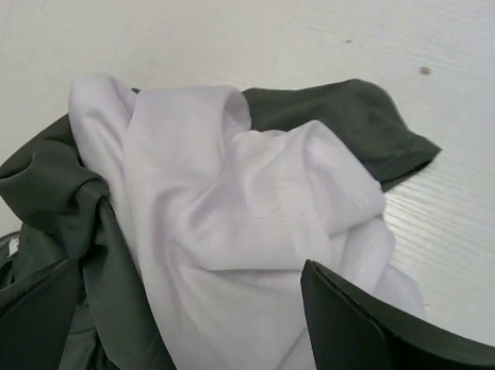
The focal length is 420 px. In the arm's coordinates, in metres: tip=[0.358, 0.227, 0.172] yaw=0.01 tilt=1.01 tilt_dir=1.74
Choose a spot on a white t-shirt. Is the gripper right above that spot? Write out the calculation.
White t-shirt: at (238, 240)
Where the gripper would land: (220, 271)
Error right in the image ≈ 0.008 m
Error up in the image ≈ 0.015 m
Image right, in the arm's axes = (cos(yaw), sin(yaw)) = (cos(0.01), sin(0.01)) = (1.000, 0.010)
Image up, in the arm's axes = (-sin(yaw), cos(yaw)) = (-0.010, 1.000)
Move = error right · image right + error up · image up = 0.008 · (1.000, 0.010) + 0.015 · (-0.010, 1.000) = (0.008, 0.015) m
Goal = tip + move = (0.358, 0.227) + (0.008, 0.015) = (0.366, 0.242) m
Distance to move = √(0.008² + 0.015²) = 0.017 m
Lined up (within 0.02 m)? 0.017 < 0.02, so yes
